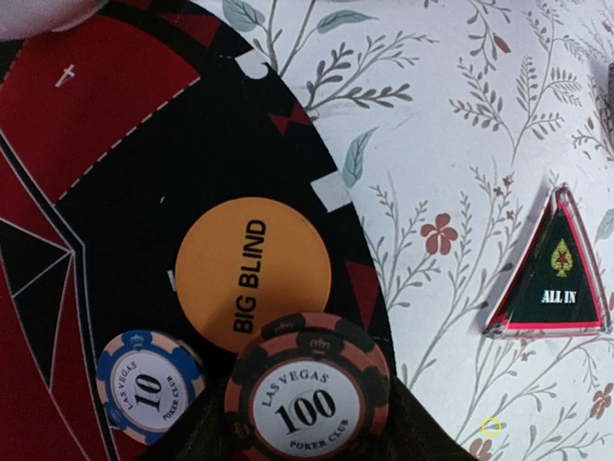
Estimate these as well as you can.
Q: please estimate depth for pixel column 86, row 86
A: about 11.3 cm
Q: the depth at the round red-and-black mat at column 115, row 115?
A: about 11.0 cm
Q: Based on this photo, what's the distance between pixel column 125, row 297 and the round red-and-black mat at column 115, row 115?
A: about 7.0 cm
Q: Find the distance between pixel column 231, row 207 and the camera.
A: about 10.1 cm
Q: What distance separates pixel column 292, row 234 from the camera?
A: about 10.0 cm
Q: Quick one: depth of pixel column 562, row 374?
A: about 9.6 cm
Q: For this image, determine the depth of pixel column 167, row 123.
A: about 10.9 cm
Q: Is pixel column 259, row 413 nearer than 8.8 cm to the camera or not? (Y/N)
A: Y
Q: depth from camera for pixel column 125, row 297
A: about 9.9 cm
